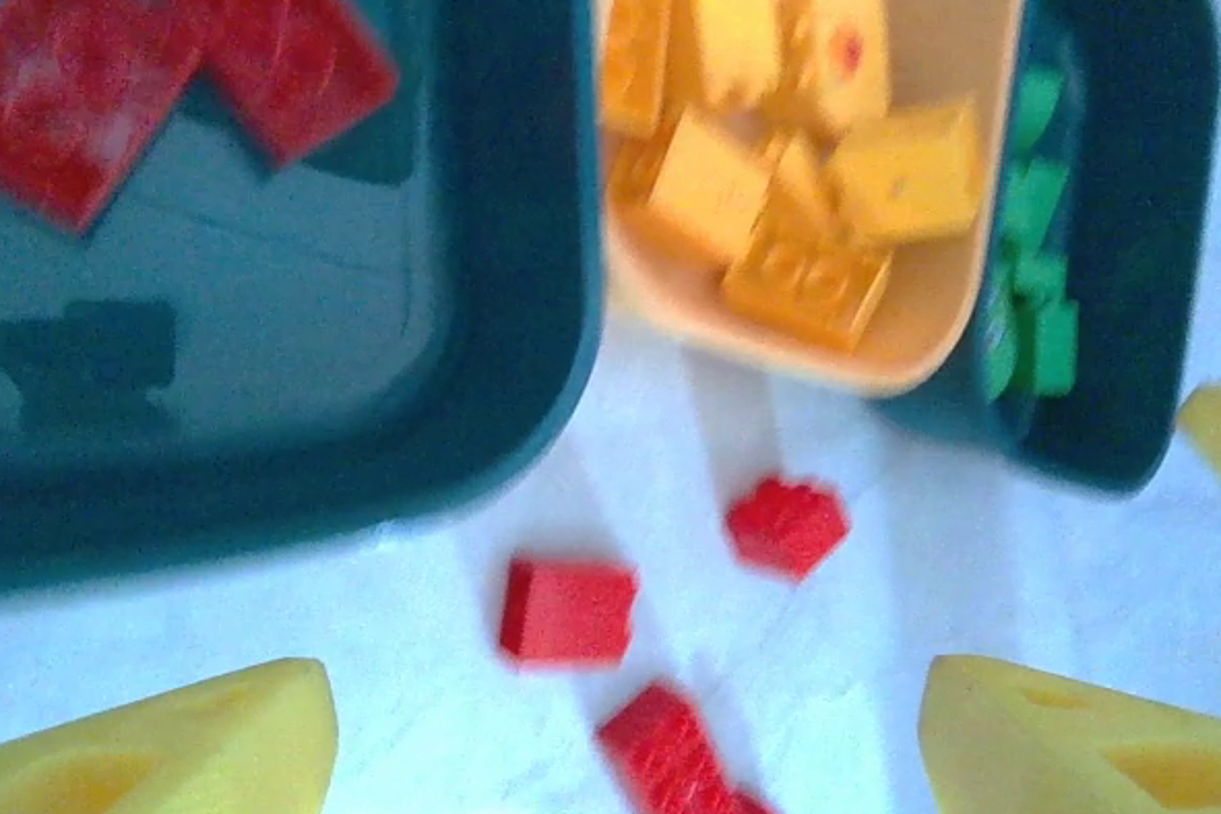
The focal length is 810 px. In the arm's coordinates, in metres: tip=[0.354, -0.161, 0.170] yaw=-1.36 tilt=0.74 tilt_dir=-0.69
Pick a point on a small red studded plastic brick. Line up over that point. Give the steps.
Small red studded plastic brick: pixel (565, 608)
Spot straight below the gripper: (292, 518)
Gap right in the image ≈ 0.077 m
Gap up in the image ≈ -0.034 m
Image right, in the arm's axes = (cos(yaw), sin(yaw)) = (cos(-1.36), sin(-1.36)) = (0.209, -0.978)
Image up, in the arm's axes = (-sin(yaw), cos(yaw)) = (0.978, 0.209)
Move = gap right × image right + gap up × image up = 0.077 × (0.209, -0.978) + (-0.034) × (0.978, 0.209) = (-0.017, -0.082) m
New position = tip + move = (0.354, -0.161) + (-0.017, -0.082) = (0.337, -0.243) m
Distance to move = √((-0.017)² + (-0.082)²) = 0.084 m
Lined up already (within 0.02 m)? 0.084 ≥ 0.02, so no
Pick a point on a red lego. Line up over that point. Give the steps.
Red lego: pixel (298, 65)
Spot straight below the gripper: (292, 518)
Gap right in the image ≈ -0.001 m
Gap up in the image ≈ 0.114 m
Image right, in the arm's axes = (cos(yaw), sin(yaw)) = (cos(-1.36), sin(-1.36)) = (0.209, -0.978)
Image up, in the arm's axes = (-sin(yaw), cos(yaw)) = (0.978, 0.209)
Move = gap right × image right + gap up × image up = -0.001 × (0.209, -0.978) + 0.114 × (0.978, 0.209) = (0.111, 0.025) m
New position = tip + move = (0.354, -0.161) + (0.111, 0.025) = (0.465, -0.136) m
Distance to move = √(0.111² + 0.025²) = 0.114 m
Lined up already (within 0.02 m)? 0.114 ≥ 0.02, so no
